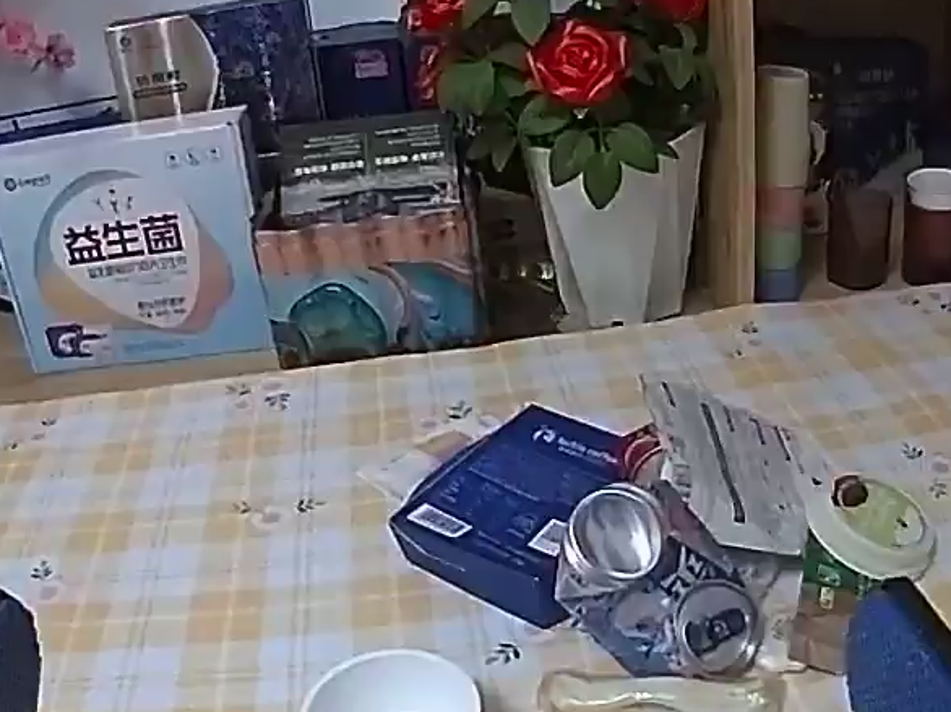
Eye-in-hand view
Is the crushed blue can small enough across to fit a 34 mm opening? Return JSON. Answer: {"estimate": false}
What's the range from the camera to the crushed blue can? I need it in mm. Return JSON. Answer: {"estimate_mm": 505}
